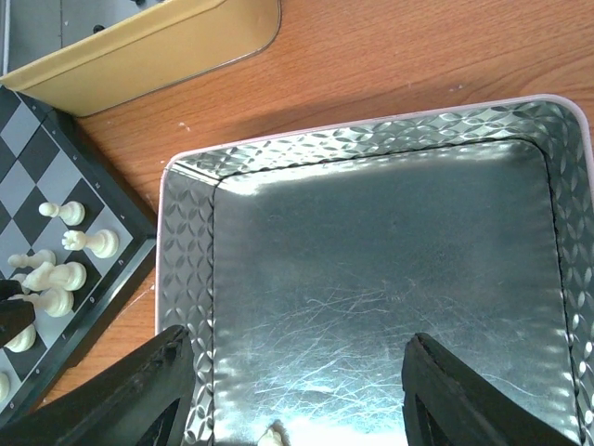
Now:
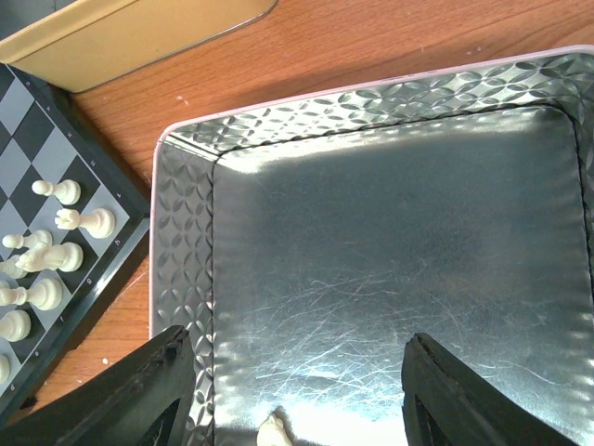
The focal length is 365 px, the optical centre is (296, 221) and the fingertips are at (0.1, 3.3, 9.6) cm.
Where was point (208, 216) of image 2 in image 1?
[209, 237]
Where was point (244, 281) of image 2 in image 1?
[243, 299]
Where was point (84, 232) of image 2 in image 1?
[89, 252]
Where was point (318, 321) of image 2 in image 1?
[314, 338]
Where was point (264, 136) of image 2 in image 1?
[263, 163]
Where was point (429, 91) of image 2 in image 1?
[415, 128]
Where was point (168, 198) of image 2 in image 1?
[173, 221]
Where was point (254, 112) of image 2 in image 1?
[255, 144]
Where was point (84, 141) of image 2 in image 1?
[89, 164]
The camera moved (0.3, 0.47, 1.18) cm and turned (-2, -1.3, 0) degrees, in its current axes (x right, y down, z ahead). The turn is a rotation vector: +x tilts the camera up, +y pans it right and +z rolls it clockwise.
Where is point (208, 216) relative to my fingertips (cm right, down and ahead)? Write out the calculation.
Match in image 1: (209, 237)
Lens distortion: small
With the camera's turn undone = (209, 237) rotated by (2, 1.3, 0) degrees = (218, 224)
Shift in x = 218 - 208 = 10 px
Pixels from centre = 218 - 296 = -78 px
Depth = (focal length * move right - pixels from centre * move ahead) / shift = (365 * 0.3 - (-78) * 1.18) / 10 = (109.5 - (-92.04)) / 10 = 201.54 / 10 = 20.2 cm
Right of the camera = (x - centre x) * depth / focal length = (208 - 296) * 20.2 / 365 = -4.9 cm
Down from the camera = (y - centre y) * depth / focal length = (216 - 221) * 20.2 / 365 = -0.3 cm
From the fingertips = (right, down, depth) - fingertips = (-4.9, -0.3, 20.2) - (0.1, 3.3, 9.6) = (-5.0, -3.6, 10.6) cm
Between the fingers? no
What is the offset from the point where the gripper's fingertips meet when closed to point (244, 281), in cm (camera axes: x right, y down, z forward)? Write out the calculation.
Match in image 1: (243, 299)
Lens distortion: small
With the camera's turn undone = (243, 299) rotated by (2, 1.3, 0) degrees = (252, 286)
Shift in x = 252 - 244 = 8 px, too small to triangulate
Depth ~ 19.2 cm
Right of the camera = (x - centre x) * depth / focal length = (244 - 296) * 19.2 / 365 = -2.7 cm
Down from the camera = (y - centre y) * depth / focal length = (281 - 221) * 19.2 / 365 = 3.2 cm
From the fingertips = (right, down, depth) - fingertips = (-2.7, 3.2, 19.2) - (0.1, 3.3, 9.6) = (-2.8, -0.1, 9.6) cm
Between the fingers? no
